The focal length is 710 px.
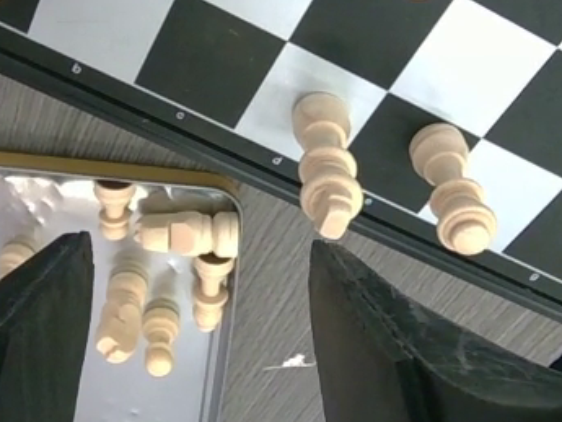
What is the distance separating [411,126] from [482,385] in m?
0.164

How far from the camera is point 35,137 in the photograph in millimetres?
251

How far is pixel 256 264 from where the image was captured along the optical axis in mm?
290

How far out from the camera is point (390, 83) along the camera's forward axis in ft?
0.717

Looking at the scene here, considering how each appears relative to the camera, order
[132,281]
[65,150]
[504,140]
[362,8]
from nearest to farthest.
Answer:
1. [362,8]
2. [504,140]
3. [65,150]
4. [132,281]

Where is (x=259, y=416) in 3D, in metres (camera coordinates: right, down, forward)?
(-0.011, 0.098, 0.346)

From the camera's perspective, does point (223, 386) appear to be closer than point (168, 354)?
No

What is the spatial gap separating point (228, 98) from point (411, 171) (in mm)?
66

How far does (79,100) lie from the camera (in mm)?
218

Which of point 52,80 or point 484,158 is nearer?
point 52,80

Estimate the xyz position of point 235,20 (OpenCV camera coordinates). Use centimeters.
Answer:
(-1.4, -5.6, 20.5)

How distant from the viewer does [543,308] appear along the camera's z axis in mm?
275

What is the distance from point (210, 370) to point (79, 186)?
0.365 ft

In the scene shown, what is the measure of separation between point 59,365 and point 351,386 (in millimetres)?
47

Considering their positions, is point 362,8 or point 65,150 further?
point 65,150

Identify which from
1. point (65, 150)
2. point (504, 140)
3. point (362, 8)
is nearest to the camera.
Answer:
point (362, 8)

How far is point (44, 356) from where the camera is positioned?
0.341 feet

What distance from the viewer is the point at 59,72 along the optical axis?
0.701 feet

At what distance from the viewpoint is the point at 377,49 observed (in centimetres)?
21.2

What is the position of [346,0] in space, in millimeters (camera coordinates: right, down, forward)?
(18, -61, 202)

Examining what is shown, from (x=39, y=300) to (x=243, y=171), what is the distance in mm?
140

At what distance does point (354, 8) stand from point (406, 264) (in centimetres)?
12.1

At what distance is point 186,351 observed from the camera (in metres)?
0.316
